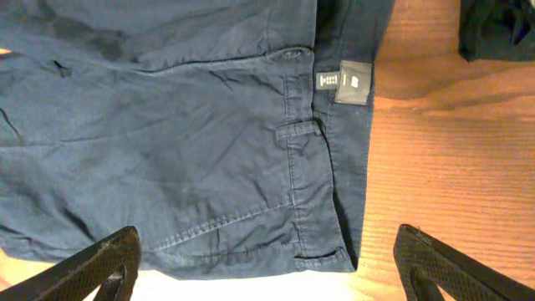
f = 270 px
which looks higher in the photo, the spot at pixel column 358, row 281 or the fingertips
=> The fingertips are higher in the photo.
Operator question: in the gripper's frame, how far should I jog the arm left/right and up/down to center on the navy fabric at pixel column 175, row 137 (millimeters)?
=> Go 100 mm left and 41 mm down.
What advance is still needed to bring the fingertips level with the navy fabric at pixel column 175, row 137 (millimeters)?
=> 206 mm forward.
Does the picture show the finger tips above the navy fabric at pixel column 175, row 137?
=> No.
